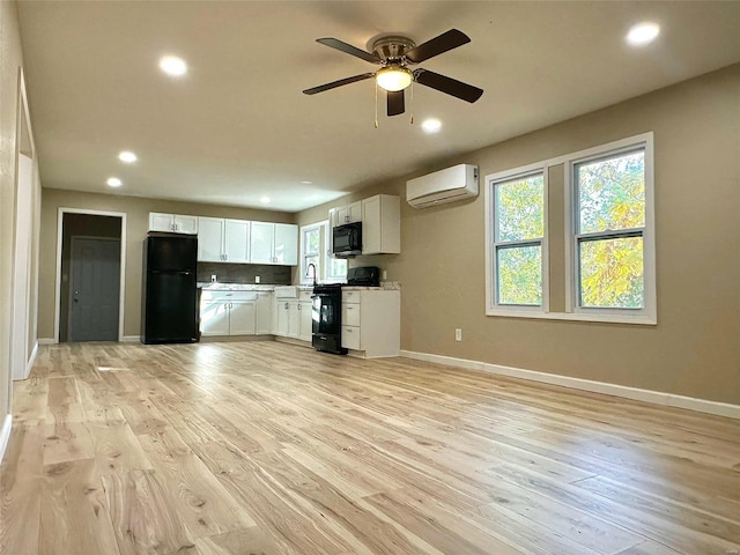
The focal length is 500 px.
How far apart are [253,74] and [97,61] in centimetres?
104

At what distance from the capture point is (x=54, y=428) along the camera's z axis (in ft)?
9.36

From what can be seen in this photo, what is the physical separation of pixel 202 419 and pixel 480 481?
71.3 inches

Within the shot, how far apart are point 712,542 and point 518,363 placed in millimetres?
3290

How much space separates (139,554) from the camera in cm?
148

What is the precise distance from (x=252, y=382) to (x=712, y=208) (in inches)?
151

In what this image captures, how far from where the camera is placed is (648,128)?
3854 millimetres

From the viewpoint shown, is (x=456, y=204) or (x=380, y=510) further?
(x=456, y=204)

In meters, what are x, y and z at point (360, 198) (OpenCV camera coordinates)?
(-0.15, -1.18, 7.48)

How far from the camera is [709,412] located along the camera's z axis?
340 centimetres

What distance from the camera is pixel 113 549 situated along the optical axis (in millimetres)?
1507

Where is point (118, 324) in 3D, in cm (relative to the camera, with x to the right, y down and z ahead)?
(-433, 81, 862)

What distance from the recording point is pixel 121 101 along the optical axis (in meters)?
4.14

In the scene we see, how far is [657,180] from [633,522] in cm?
288

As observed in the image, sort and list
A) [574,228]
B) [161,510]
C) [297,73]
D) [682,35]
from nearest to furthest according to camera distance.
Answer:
[161,510] < [682,35] < [297,73] < [574,228]

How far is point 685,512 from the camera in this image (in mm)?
1804

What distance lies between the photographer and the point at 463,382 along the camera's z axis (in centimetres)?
453

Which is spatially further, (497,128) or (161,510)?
(497,128)

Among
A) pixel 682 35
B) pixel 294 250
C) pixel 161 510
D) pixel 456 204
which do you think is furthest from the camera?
pixel 294 250

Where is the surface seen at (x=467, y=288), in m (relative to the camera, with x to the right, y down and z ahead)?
(1.06, 0.12, 5.46)

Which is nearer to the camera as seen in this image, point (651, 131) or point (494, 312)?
point (651, 131)

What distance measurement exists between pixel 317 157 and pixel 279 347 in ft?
10.4

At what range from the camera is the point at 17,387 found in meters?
4.04
